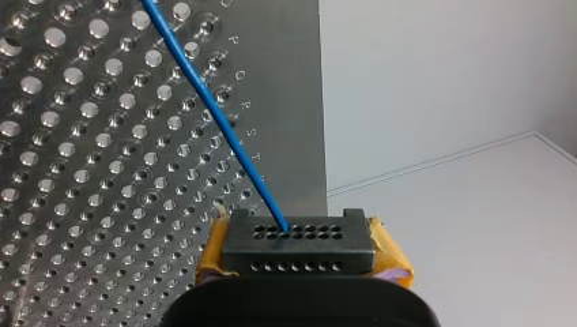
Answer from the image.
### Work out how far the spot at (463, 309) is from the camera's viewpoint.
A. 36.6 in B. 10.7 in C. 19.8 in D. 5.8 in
A

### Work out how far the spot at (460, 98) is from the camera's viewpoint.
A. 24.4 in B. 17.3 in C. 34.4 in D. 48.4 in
D

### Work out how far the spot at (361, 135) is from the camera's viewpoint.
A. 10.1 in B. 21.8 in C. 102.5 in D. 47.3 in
D

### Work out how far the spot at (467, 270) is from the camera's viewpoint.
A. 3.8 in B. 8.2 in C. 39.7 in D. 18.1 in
C

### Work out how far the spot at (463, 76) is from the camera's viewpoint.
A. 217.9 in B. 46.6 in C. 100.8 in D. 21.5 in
B

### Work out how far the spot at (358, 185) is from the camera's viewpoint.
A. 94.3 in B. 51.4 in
B

